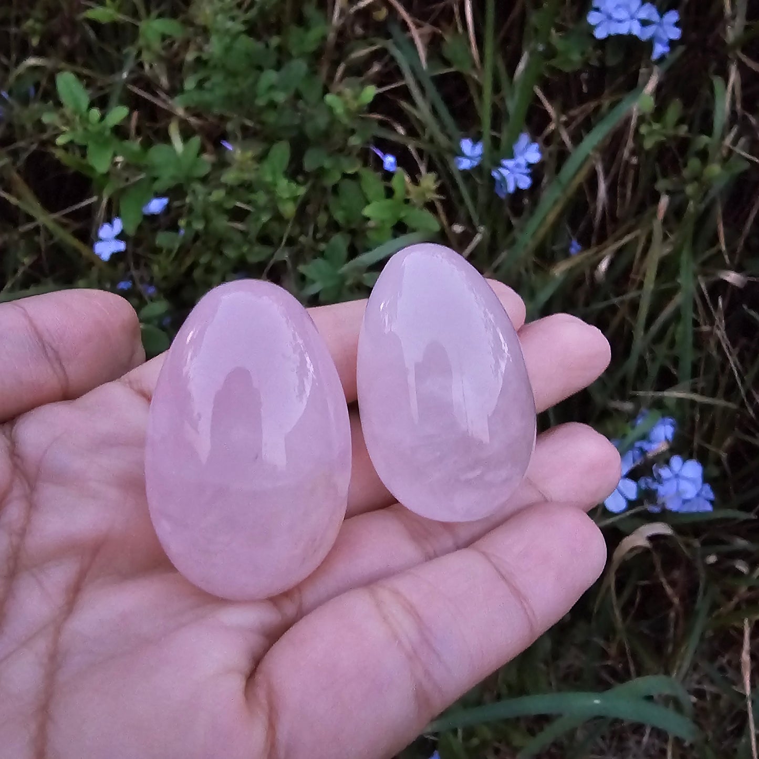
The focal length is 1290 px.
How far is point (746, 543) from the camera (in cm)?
23.4
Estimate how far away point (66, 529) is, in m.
0.201
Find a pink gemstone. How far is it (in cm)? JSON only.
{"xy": [247, 444], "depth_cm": 19.1}
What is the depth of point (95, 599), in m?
0.196
